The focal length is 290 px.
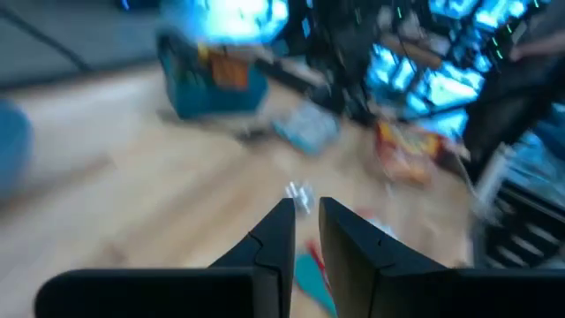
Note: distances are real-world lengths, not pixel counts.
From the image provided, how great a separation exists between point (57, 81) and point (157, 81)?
165mm

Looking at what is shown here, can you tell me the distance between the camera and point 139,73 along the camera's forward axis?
0.589 metres

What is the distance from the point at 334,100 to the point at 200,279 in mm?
715

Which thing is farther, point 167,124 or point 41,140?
point 167,124

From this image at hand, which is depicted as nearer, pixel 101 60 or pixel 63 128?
pixel 63 128

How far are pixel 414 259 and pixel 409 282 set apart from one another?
0.017 meters

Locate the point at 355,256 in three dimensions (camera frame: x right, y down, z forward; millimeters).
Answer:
(17, 23, 69)

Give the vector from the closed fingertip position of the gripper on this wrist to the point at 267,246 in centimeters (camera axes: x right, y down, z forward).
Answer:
(-1.4, 0.1, -4.3)

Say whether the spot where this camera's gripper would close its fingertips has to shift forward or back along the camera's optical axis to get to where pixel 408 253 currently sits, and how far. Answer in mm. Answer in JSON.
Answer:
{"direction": "back", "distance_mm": 46}

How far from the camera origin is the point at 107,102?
19.12 inches

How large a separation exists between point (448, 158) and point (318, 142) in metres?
0.334

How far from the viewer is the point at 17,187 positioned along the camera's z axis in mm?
324

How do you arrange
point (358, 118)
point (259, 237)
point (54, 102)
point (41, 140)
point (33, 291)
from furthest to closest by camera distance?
1. point (358, 118)
2. point (54, 102)
3. point (41, 140)
4. point (33, 291)
5. point (259, 237)

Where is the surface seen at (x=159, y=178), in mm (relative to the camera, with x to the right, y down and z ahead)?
(-173, 24, 395)

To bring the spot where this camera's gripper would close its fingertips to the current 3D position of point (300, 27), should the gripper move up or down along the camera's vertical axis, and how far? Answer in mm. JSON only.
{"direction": "up", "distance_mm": 230}

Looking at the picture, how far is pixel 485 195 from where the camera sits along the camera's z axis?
1.832ft

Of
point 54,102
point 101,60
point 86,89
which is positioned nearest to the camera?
point 54,102

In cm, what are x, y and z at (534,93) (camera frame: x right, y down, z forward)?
(46.6, -12.8, 52.7)

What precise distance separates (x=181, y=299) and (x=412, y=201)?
554 mm

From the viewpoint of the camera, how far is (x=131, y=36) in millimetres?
2597

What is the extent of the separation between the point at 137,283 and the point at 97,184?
391 millimetres

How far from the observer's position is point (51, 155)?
0.371 m

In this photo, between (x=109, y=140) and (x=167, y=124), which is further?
(x=167, y=124)

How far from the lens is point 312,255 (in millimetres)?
363

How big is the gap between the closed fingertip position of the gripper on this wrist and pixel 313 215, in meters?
0.327

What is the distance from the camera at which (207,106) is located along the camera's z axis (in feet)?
1.731

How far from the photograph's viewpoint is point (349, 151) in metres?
0.595
